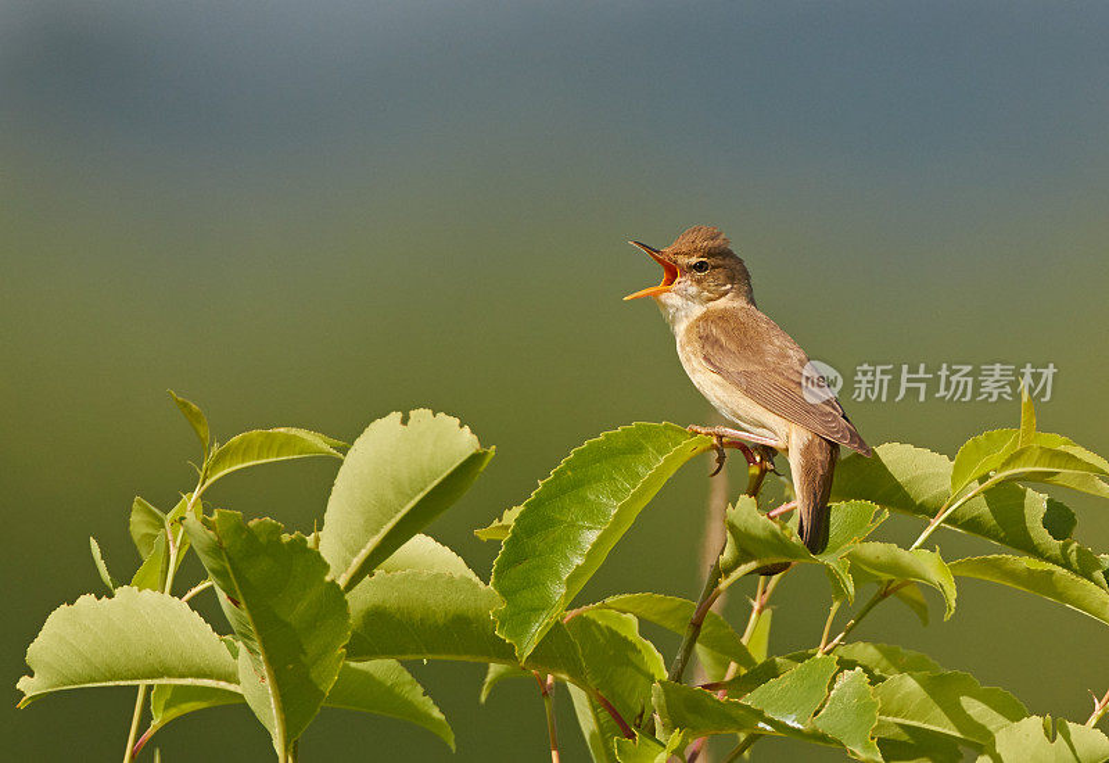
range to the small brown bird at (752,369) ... 50 centimeters
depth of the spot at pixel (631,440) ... 29 centimeters
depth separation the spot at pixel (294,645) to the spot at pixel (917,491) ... 6 centimeters
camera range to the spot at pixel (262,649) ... 25 centimeters
